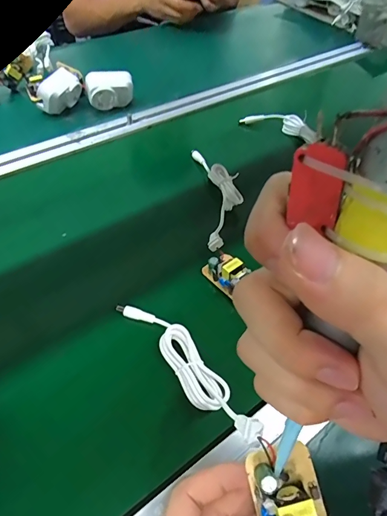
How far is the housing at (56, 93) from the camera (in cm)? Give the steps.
Endpoints: (38, 107), (77, 76)
Actual size ≈ 7.7 cm
Size in pixels = √((77 - 38)² + (107 - 76)²) = 50 px
Focal length ≈ 380 px
Depth = focal length · actual size / size in pixels = 380 · 7.7 / 50 = 58.5 cm
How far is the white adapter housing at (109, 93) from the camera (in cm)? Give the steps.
Endpoints: (85, 90), (133, 90)
Actual size ≈ 7.4 cm
Size in pixels = 133 - 85 = 48 px
Depth = focal length · actual size / size in pixels = 380 · 7.4 / 48 = 58.6 cm
